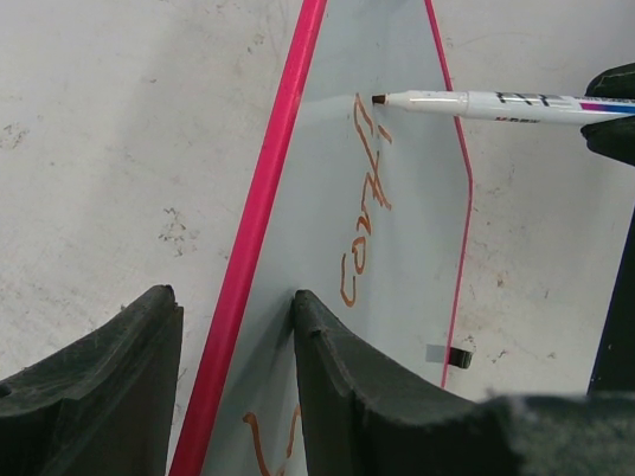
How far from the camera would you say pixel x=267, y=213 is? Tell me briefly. Roughly 130 mm.
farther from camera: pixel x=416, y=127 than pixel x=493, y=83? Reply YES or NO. NO
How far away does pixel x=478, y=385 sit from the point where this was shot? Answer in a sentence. I'd estimate 412 mm.
